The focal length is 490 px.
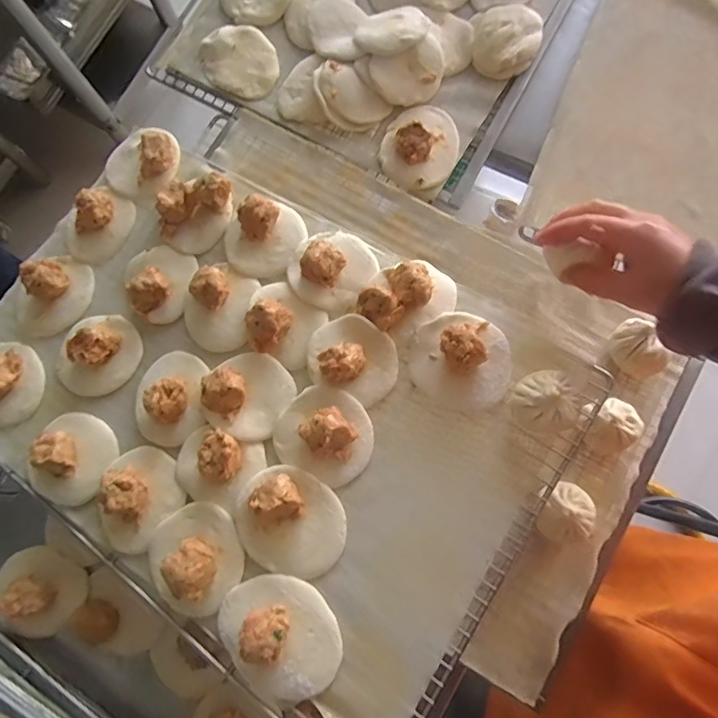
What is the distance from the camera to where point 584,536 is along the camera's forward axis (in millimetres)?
463

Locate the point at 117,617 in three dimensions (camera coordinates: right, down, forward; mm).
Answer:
(-246, 262, 498)

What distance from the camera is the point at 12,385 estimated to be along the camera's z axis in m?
0.507

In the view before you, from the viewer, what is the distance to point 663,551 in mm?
587

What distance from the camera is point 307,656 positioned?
1.316ft

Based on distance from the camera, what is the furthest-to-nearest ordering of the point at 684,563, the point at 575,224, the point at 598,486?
the point at 684,563, the point at 598,486, the point at 575,224

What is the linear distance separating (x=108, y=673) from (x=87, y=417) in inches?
11.16

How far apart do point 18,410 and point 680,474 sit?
149.1cm

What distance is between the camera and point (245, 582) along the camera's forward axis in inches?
16.49

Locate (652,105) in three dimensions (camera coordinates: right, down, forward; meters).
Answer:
(0.344, -0.297, 0.576)

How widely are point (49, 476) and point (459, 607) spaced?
39.7cm

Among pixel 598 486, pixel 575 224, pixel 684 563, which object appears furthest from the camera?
pixel 684 563

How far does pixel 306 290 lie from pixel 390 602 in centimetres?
29.5

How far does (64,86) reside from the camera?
1.203 meters

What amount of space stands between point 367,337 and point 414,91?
321 millimetres

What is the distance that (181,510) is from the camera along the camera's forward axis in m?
0.449

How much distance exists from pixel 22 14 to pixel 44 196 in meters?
0.572

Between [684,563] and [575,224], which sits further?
[684,563]

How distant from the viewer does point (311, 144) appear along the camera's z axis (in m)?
0.575

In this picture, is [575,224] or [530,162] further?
[530,162]

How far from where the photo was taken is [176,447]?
48.1cm

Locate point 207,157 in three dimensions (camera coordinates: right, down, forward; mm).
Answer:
(-177, -235, 572)

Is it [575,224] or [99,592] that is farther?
[99,592]
